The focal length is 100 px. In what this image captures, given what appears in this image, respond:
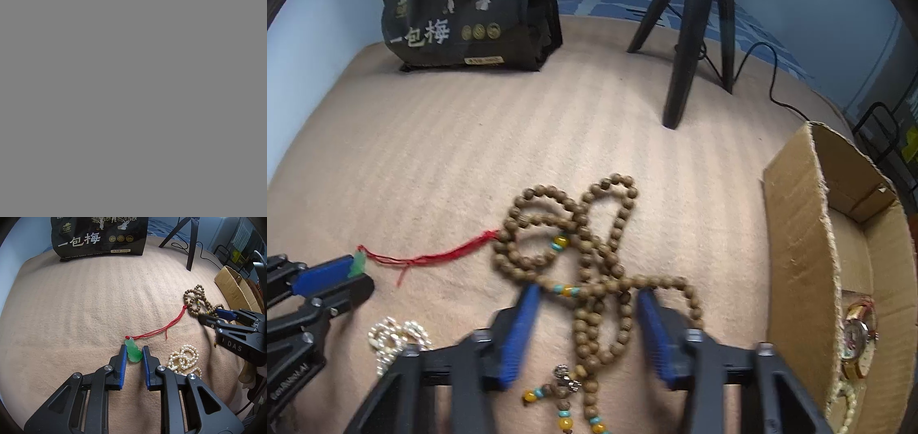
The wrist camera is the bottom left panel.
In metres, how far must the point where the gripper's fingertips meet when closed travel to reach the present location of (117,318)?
0.045

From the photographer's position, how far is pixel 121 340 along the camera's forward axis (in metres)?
0.123

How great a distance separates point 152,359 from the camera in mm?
92

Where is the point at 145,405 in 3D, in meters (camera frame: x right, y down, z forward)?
(0.014, 0.097, 0.091)

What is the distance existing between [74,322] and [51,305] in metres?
0.066

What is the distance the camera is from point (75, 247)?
0.169m

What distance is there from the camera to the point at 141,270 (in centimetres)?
18.6

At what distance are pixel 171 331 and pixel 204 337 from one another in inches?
2.51

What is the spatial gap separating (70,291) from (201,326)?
0.750ft

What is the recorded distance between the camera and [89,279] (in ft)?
0.535

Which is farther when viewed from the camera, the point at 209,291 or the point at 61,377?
the point at 209,291

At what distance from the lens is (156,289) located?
0.165 meters

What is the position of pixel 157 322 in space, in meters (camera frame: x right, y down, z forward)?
(0.033, -0.001, 0.139)

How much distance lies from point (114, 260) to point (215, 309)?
0.767 ft

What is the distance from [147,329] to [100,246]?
21.5cm

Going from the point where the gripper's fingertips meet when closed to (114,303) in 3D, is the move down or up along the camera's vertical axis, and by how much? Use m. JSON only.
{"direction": "up", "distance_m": 0.061}

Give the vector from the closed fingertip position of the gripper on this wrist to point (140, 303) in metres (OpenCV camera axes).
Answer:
(0.010, -0.061, 0.018)

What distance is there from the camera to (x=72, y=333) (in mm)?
119

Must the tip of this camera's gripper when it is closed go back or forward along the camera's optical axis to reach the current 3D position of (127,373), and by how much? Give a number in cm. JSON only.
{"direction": "back", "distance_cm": 2.3}

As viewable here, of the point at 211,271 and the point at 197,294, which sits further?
the point at 211,271

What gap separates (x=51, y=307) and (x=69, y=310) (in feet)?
0.144

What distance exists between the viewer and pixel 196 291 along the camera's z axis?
162mm

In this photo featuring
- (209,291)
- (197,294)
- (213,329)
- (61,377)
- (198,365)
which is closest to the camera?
(61,377)

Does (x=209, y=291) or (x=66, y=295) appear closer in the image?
(x=66, y=295)

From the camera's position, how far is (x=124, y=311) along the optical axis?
141mm

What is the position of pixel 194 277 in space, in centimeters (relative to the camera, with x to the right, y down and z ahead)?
(14.8, -10.9, 20.3)

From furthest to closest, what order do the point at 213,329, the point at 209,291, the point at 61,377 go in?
the point at 209,291
the point at 213,329
the point at 61,377
